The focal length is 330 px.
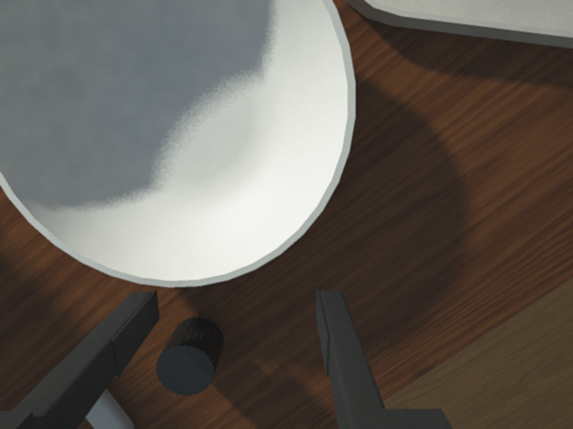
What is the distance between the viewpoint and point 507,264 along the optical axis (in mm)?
176

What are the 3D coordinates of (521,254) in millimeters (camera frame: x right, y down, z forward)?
(123, 21, 174)

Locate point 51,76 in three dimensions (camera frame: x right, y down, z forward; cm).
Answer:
(-9.9, -5.8, 14.1)

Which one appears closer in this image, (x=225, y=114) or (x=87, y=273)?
(x=225, y=114)

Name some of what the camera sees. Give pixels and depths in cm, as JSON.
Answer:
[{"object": "plug", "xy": [108, 414], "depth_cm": 18.8}, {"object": "cap", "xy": [191, 357], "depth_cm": 15.9}, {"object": "bowl", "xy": [174, 129], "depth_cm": 15.6}]

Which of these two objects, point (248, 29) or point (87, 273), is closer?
point (248, 29)

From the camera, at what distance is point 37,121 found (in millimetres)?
141

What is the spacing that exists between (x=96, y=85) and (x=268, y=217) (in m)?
0.098

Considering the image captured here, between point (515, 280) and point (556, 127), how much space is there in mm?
79

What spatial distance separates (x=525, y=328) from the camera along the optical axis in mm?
854

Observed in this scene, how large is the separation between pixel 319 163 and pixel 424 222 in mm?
70

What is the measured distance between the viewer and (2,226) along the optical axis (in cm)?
17.1

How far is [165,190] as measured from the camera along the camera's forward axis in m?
0.163

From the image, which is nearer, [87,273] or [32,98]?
[32,98]

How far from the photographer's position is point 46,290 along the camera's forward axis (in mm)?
180

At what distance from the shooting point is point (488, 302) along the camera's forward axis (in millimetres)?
181

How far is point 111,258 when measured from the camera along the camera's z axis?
0.468 feet

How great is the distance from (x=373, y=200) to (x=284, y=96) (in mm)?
67
